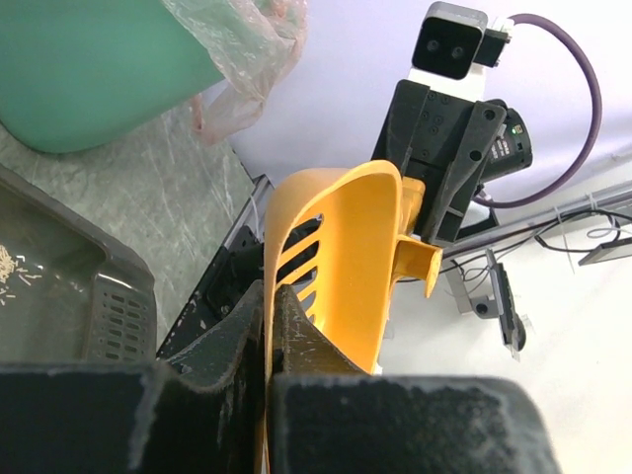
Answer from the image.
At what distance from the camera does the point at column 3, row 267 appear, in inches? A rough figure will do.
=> 13 inches
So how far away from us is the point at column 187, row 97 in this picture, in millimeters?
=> 412 millimeters
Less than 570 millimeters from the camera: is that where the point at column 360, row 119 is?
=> nope
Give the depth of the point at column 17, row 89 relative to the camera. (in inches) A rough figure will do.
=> 14 inches
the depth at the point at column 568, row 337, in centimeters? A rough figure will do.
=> 101 centimeters
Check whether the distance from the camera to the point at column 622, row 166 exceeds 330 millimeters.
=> yep
